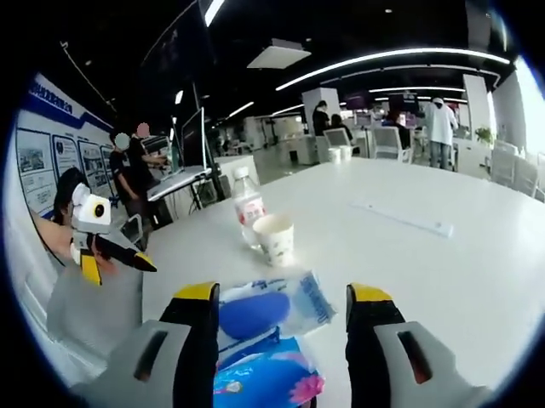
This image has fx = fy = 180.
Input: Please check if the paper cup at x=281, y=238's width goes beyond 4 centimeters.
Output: Yes
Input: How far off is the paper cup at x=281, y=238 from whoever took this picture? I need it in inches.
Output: Roughly 11.1 inches from the viewpoint.
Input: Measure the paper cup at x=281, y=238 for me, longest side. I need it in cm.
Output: 9.4 centimeters or so.
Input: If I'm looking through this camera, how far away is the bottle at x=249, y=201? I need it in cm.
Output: 33.4 centimeters, roughly.
